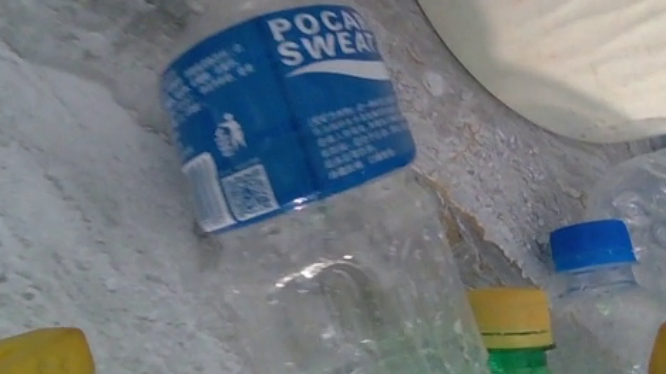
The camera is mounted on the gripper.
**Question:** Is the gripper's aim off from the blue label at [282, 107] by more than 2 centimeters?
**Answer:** yes

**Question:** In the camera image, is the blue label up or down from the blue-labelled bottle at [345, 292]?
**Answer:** up

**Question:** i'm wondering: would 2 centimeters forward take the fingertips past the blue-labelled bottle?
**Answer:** no

